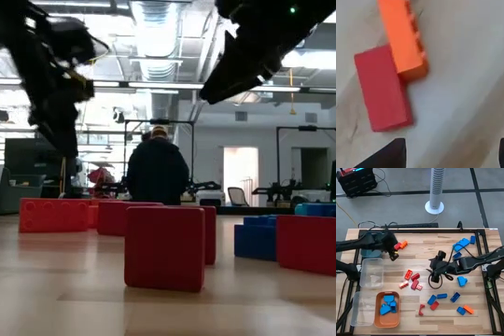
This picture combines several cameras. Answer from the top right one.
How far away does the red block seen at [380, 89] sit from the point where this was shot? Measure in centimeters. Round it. 19 centimeters.
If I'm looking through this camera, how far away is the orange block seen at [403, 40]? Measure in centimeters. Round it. 19 centimeters.
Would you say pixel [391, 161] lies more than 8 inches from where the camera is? No.
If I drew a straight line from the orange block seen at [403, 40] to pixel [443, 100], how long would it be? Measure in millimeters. 58 millimeters.
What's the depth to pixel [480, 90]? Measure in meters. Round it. 0.21 meters.
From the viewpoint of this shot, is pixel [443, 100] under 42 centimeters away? Yes.
